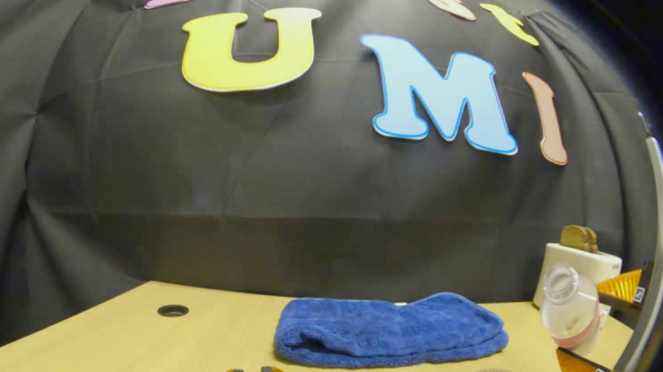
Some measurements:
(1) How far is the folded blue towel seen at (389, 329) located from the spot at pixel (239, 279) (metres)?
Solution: 0.361
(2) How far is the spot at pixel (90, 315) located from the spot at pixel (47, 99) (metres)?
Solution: 0.692
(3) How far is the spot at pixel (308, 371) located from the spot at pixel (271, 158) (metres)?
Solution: 0.453
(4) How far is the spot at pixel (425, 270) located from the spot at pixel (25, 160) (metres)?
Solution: 1.030
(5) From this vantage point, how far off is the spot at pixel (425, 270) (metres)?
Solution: 0.593
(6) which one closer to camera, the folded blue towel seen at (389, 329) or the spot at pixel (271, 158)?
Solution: folded blue towel seen at (389, 329)
